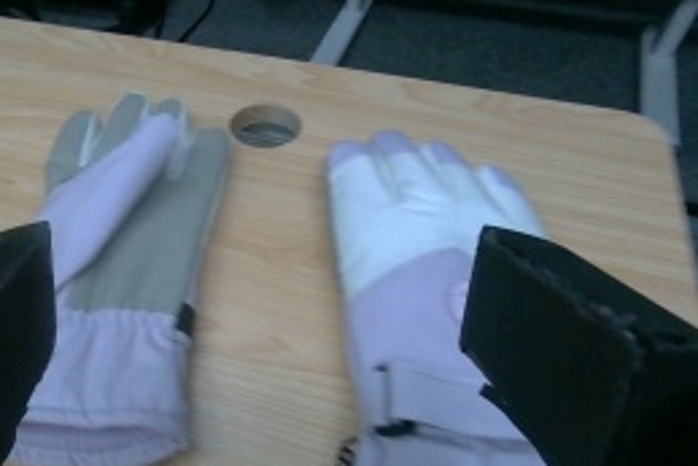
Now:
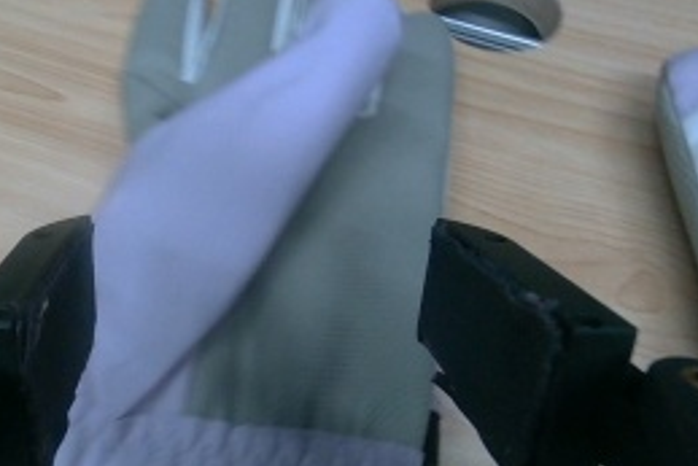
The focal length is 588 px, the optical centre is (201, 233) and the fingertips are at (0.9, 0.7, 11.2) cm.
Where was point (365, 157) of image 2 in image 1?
[169, 199]
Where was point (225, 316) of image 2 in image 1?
[87, 267]
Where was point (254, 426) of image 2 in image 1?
[98, 311]
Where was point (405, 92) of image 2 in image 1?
[195, 167]
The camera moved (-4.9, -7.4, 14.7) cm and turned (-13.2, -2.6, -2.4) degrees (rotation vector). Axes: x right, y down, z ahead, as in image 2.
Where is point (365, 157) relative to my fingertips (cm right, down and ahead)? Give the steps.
In image 1: (169, 199)
Lens distortion: small
Without the rotation = (169, 199) rotated by (13.2, 2.6, 2.4) degrees = (199, 58)
Parallax in x = 199 - 365 = -166 px
Pixels from centre = 199 - 201 = -2 px
Depth = (focal length · move right - pixels from centre · move ahead) / parallax = (588 · (-4.9) - (-2) · 14.7) / (-166) = (-2881.2 - (-29.4)) / (-166) = -2851.8 / (-166) = 17.2 cm
Right of the camera = (x - centre x) · depth / focal length = (365 - 201) · 17.2 / 588 = 4.8 cm
Down from the camera = (y - centre y) · depth / focal length = (157 - 233) · 17.2 / 588 = -2.2 cm
Offset = (right, down, depth) - fingertips = (4.8, -2.2, 17.2) - (0.9, 0.7, 11.2) = (3.9, -2.9, 6.0) cm
Between the fingers? no
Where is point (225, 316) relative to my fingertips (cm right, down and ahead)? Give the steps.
In image 1: (87, 267)
Lens distortion: small
Without the rotation = (87, 267) rotated by (13.2, 2.6, 2.4) degrees = (115, 126)
Parallax in y = 126 - 316 = -190 px
Pixels from centre = 126 - 233 = -107 px
Depth = (focal length · move down - pixels from centre · move ahead) / parallax = (588 · (-7.4) - (-107) · 14.7) / (-190) = (-4351.2 - (-1572.9)) / (-190) = -2778.3 / (-190) = 14.6 cm
Right of the camera = (x - centre x) · depth / focal length = (225 - 201) · 14.6 / 588 = 0.6 cm
Down from the camera = (y - centre y) · depth / focal length = (316 - 233) · 14.6 / 588 = 2.1 cm
Offset = (right, down, depth) - fingertips = (0.6, 2.1, 14.6) - (0.9, 0.7, 11.2) = (-0.3, 1.4, 3.4) cm
Between the fingers? no
